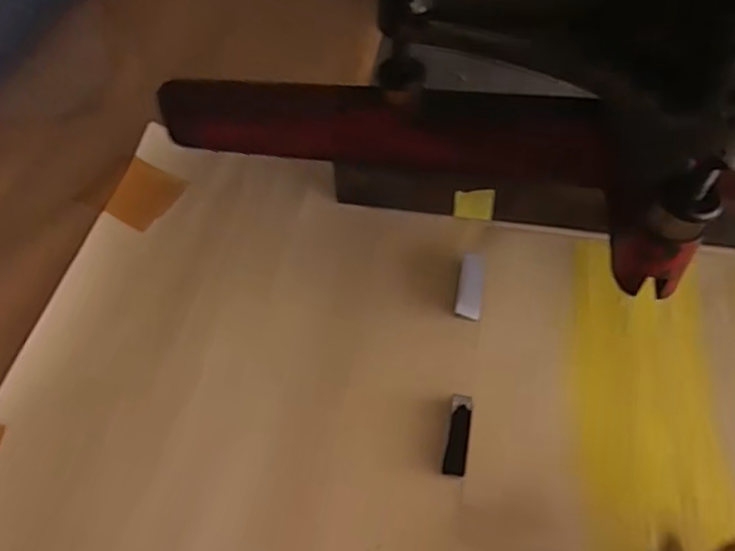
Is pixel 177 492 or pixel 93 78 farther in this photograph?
pixel 93 78

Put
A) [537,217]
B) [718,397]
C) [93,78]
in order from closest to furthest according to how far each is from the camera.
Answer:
[718,397] < [537,217] < [93,78]

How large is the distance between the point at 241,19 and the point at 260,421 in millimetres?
368

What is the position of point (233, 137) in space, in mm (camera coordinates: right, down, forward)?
(-75, -77, 347)

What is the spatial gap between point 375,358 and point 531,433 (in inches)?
3.08

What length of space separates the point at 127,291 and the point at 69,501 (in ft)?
0.382

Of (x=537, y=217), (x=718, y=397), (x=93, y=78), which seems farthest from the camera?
(x=93, y=78)

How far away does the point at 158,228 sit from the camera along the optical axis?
0.374m

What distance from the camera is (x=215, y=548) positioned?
25.3cm

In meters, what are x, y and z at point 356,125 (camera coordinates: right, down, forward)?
(-0.006, -0.082, 0.342)

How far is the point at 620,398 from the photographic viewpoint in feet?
0.974

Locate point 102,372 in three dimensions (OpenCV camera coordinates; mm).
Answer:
(-132, 48, 304)

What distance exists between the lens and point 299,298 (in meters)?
0.334

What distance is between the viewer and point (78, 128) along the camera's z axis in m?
0.456

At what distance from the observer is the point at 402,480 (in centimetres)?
27.0

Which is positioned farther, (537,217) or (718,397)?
(537,217)

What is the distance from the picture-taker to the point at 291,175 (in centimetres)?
39.8

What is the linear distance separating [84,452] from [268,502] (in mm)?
90

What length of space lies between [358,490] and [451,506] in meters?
0.039

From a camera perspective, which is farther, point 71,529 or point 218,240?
point 218,240

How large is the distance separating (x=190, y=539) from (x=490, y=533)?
124 millimetres

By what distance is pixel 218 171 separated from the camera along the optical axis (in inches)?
15.91

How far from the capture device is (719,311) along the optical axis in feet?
1.075
